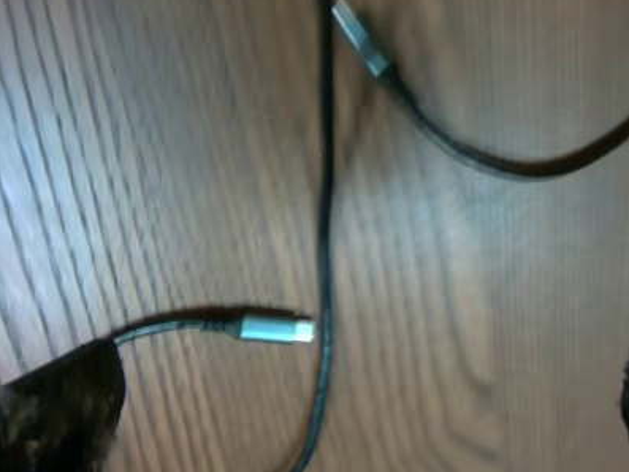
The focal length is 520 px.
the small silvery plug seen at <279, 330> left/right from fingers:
left: 3.9 cm
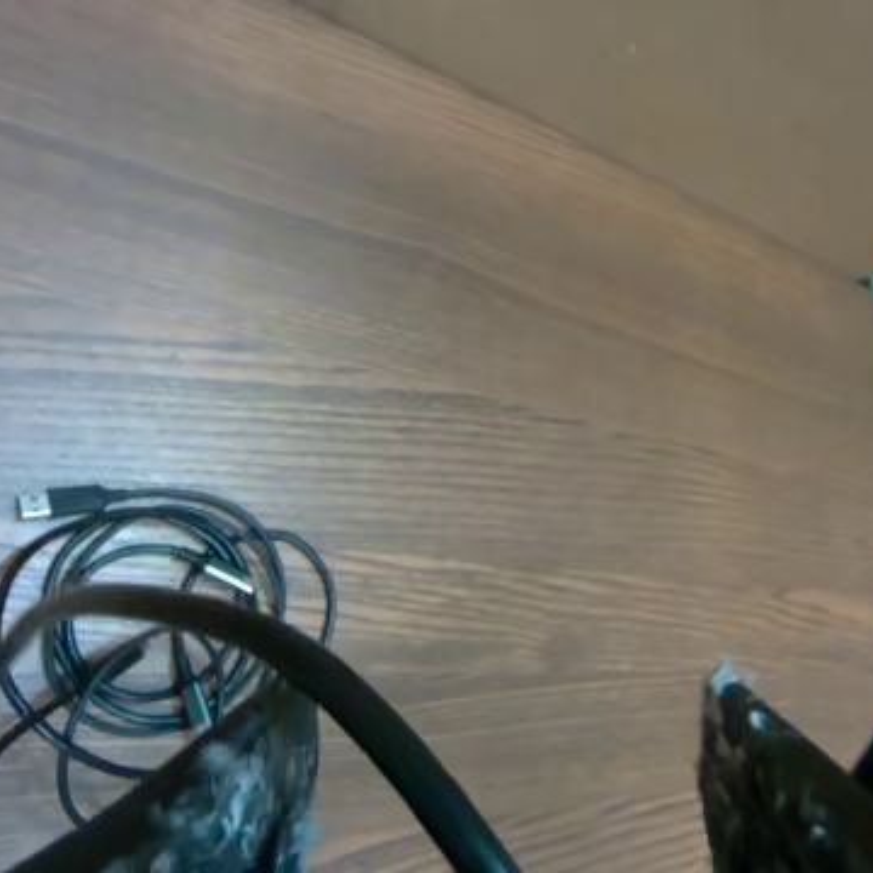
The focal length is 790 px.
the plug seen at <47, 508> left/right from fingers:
left: 23.9 cm
